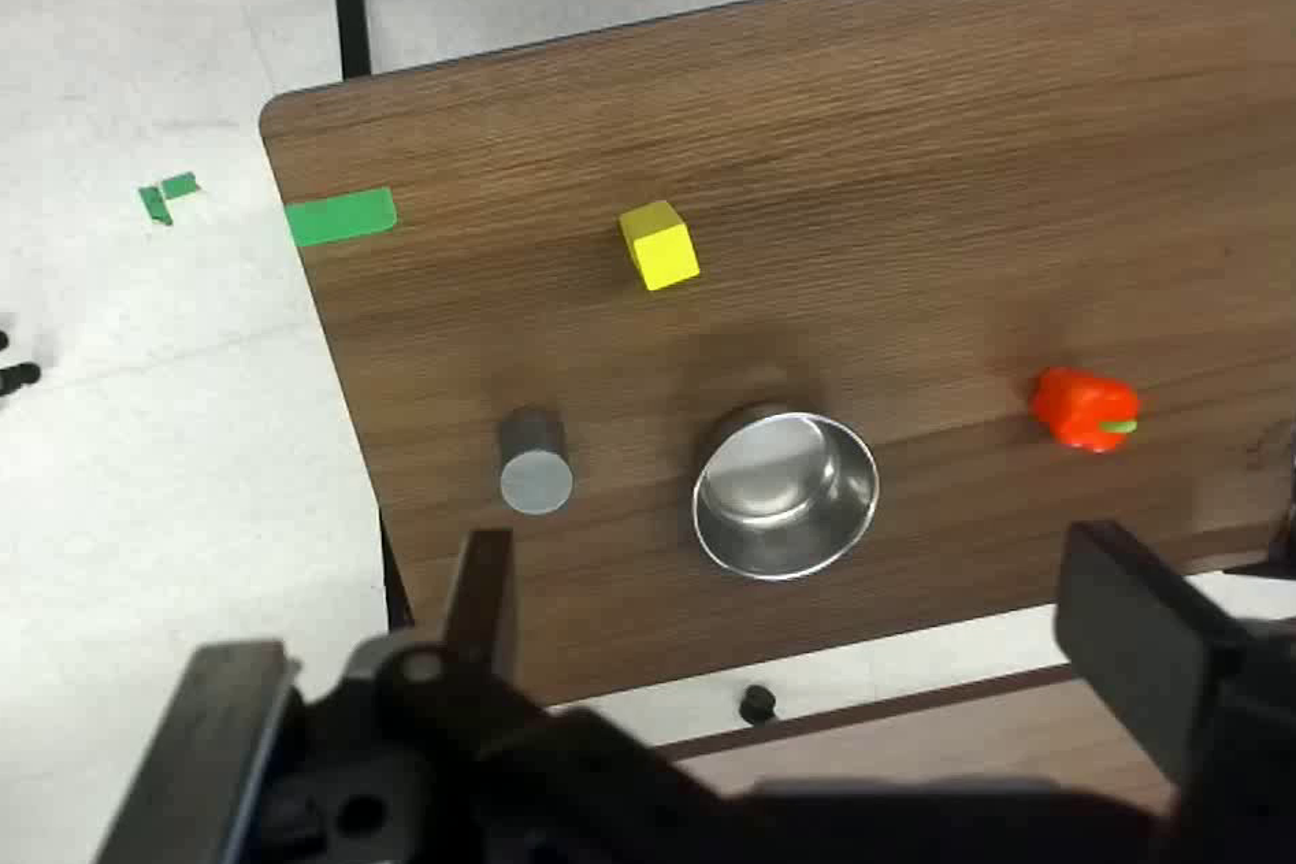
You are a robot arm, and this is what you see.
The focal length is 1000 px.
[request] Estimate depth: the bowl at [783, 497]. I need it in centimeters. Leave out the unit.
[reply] 70.2
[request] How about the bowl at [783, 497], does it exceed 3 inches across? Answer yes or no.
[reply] yes
